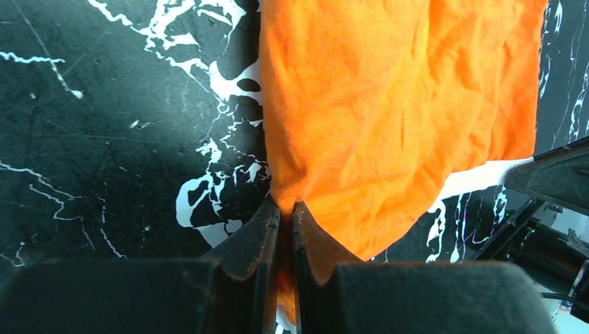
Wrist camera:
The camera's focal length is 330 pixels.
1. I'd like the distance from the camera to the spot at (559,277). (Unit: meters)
0.331m
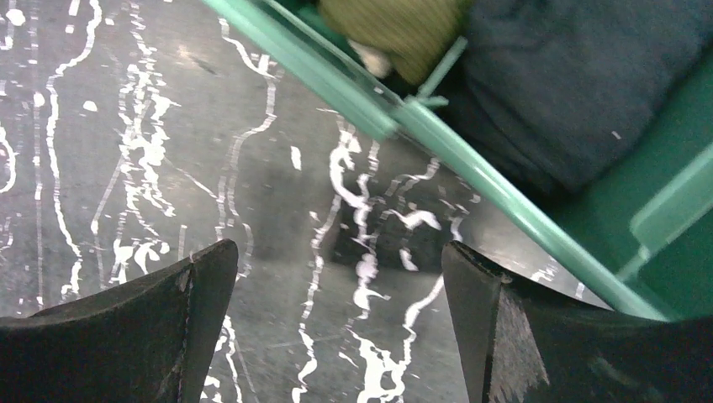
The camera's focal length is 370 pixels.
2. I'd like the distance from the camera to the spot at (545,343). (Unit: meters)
0.070m
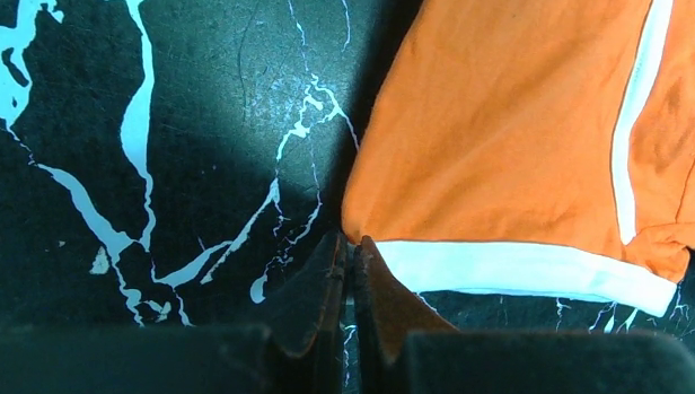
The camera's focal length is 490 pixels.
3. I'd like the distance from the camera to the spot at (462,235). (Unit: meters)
0.171m
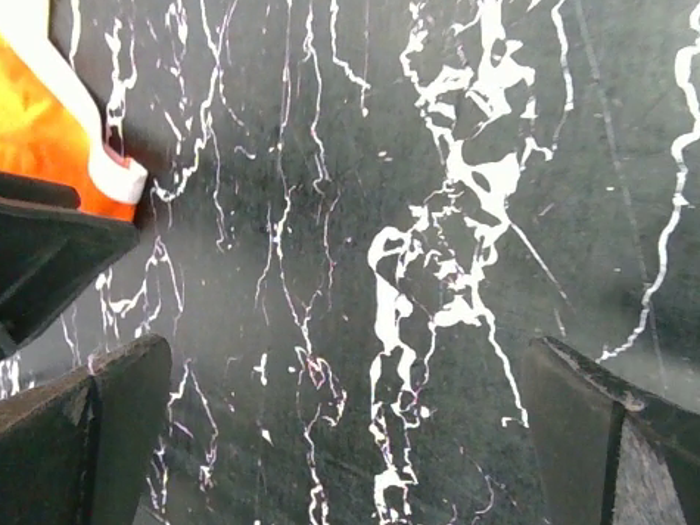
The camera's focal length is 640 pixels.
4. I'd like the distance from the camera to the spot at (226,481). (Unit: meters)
0.343m
